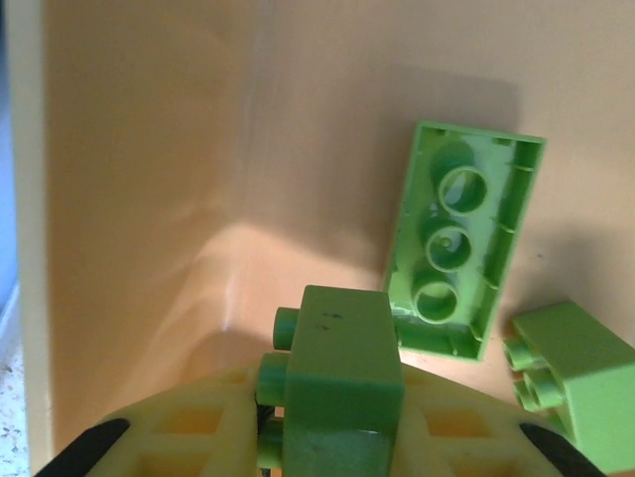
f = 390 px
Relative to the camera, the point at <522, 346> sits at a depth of 4 in.
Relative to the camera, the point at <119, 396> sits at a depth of 4 in.
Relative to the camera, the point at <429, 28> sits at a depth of 4 in.
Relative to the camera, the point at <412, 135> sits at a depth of 4 in.
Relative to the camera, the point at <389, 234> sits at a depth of 5 in.
